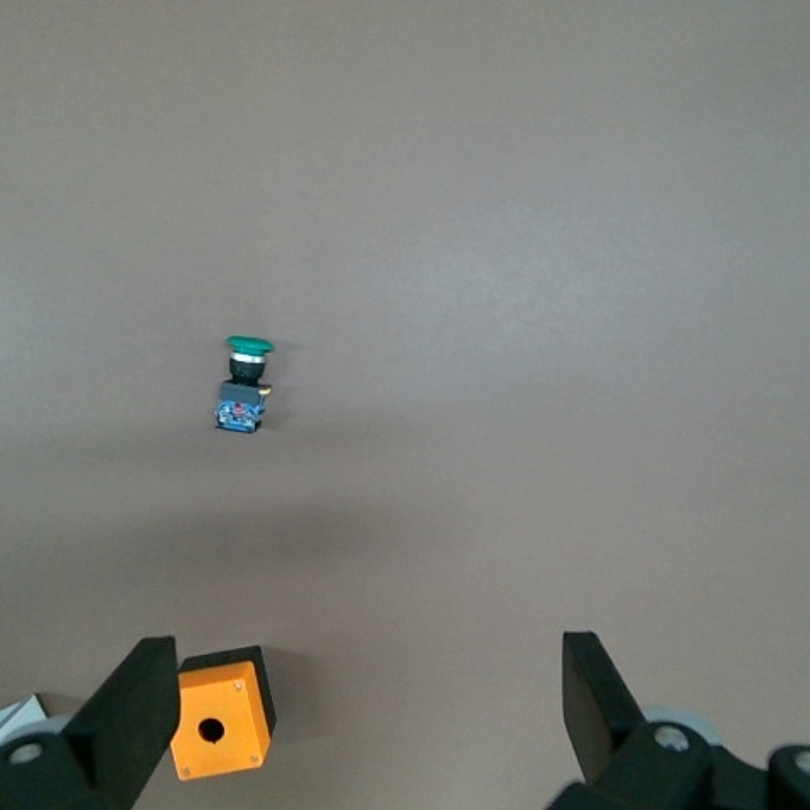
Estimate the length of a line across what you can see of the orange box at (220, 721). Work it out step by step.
Actual size: about 9.7 cm
Endpoints: (209, 655), (229, 772)
Size in the image = sqrt((229 - 209)^2 + (772 - 655)^2) = 119 px
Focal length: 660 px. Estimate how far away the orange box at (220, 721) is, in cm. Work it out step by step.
Depth = focal length * actual size / size in the image = 660 * 9.7 / 119 = 53.8 cm
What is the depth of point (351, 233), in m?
0.558
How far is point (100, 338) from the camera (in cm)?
56.4
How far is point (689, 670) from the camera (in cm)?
59.9
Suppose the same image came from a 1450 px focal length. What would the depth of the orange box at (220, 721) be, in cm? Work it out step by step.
Depth = focal length * actual size / size in the image = 1450 * 9.7 / 119 = 118.2 cm
